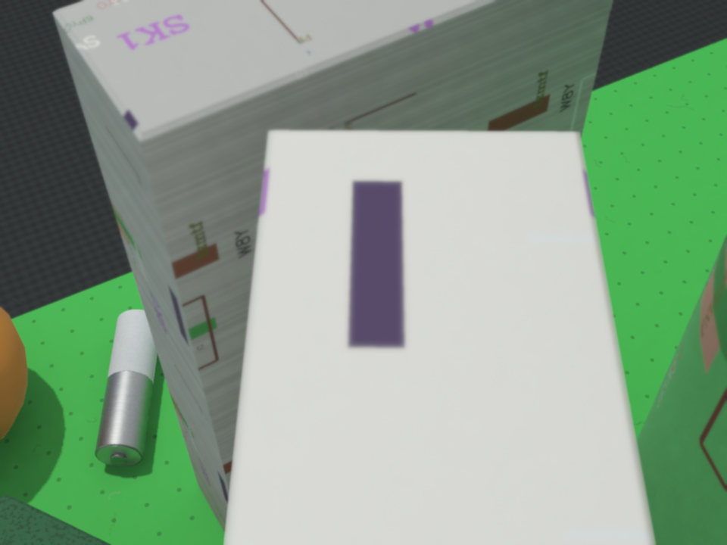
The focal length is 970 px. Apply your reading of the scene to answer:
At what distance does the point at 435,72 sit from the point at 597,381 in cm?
7.8

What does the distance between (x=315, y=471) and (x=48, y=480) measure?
0.22 metres

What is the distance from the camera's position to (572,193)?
11.8 centimetres

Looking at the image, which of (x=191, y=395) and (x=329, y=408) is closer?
(x=329, y=408)

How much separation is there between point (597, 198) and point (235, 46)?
240 millimetres

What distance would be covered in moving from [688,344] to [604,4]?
0.210 feet

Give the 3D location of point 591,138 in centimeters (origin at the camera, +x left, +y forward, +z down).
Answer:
(-9.1, 38.6, -5.4)

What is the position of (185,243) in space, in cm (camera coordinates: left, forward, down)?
(2.9, 15.9, -0.5)

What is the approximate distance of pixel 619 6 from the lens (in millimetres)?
1697

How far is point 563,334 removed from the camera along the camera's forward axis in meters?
0.10

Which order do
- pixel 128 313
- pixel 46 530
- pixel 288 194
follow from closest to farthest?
pixel 288 194
pixel 46 530
pixel 128 313

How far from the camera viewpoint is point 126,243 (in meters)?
0.20

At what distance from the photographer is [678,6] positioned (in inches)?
66.78

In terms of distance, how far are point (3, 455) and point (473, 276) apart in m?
0.23

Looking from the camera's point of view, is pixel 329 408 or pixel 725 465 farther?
pixel 725 465

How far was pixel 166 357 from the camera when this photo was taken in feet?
0.73

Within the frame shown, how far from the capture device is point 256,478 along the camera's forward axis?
3.73 inches

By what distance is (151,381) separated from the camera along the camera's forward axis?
12.02 inches

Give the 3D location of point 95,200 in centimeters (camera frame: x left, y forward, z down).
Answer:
(39.1, 141.5, -10.6)

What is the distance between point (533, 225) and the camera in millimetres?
115

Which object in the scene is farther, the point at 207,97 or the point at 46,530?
the point at 46,530

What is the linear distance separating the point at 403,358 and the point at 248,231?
69 millimetres

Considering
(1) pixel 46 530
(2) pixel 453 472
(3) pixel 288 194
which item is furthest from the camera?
(1) pixel 46 530
